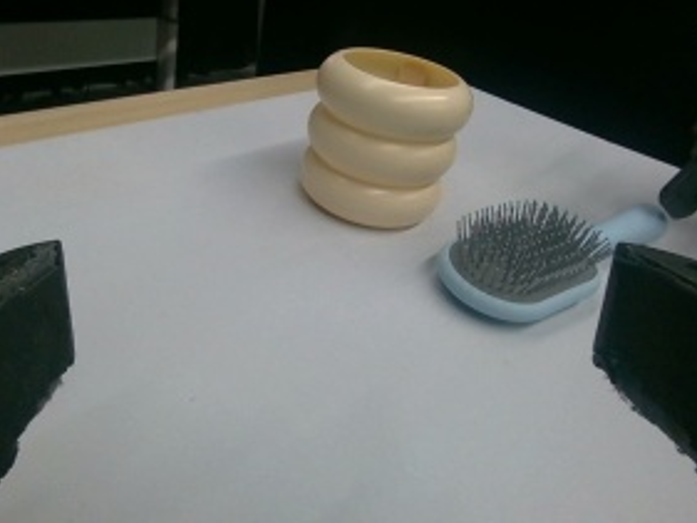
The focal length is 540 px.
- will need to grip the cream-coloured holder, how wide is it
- 9.9 cm
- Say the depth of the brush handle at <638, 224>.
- 39.1 cm
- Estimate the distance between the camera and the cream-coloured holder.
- 31.8 cm
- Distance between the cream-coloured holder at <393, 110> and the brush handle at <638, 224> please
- 21.9 cm
